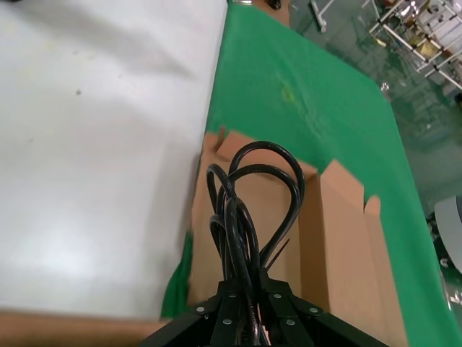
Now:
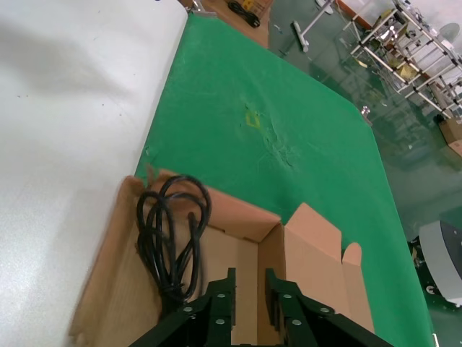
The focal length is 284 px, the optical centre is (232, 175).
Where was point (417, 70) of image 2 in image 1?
[438, 47]
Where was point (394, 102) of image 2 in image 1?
[413, 81]
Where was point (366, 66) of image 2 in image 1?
[384, 45]
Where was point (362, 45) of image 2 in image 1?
[380, 23]
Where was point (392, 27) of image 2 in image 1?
[413, 3]
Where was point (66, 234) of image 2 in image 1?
[165, 175]
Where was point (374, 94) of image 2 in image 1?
[392, 73]
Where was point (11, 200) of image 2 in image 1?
[127, 150]
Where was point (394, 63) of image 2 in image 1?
[414, 41]
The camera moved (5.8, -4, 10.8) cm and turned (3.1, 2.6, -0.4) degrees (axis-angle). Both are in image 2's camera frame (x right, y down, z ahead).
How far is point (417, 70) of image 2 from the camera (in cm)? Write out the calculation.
Match in image 1: (438, 47)
Lens distortion: small
Corrected for the turn = (438, 47) rotated by (-3.1, -2.6, 0.4) degrees = (416, 70)
Shift in x = 416 - 417 = -1 px, too small to triangulate
Depth by eye ≈ 387.3 cm
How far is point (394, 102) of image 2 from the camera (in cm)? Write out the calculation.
Match in image 1: (413, 81)
Lens distortion: small
Corrected for the turn = (413, 81) rotated by (-3.1, -2.6, 0.4) degrees = (393, 101)
Shift in x = 393 - 394 = -1 px, too small to triangulate
Depth by eye ≈ 382.2 cm
